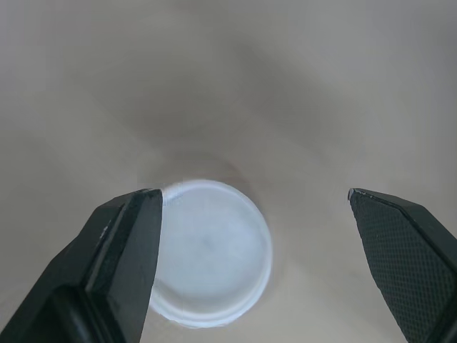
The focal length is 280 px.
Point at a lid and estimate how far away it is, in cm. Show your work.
Position in the image: (211, 250)
Opposite edges: (205, 327), (222, 183)
Span in pixels = √((222 - 205)² + (327 - 183)²) = 145 px
Real span ≈ 6.9 cm
Depth = focal length × real span / span in pixels = 280 × 6.9 / 145 = 13.3 cm
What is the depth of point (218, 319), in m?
0.13
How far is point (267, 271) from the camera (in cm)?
13.5
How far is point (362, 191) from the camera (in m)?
0.10
